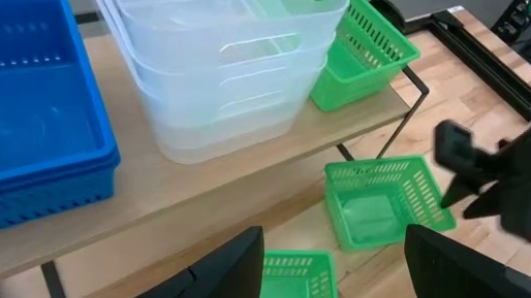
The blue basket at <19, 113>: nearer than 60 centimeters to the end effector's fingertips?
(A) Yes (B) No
A
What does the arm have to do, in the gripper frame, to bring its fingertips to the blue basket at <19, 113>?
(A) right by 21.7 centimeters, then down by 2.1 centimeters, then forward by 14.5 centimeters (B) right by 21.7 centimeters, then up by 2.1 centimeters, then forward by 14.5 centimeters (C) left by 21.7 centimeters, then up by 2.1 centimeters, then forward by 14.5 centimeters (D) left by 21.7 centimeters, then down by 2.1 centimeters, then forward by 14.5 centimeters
C
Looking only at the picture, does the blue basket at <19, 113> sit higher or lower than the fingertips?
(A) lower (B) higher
B
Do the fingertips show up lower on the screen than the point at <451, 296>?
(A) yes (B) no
B
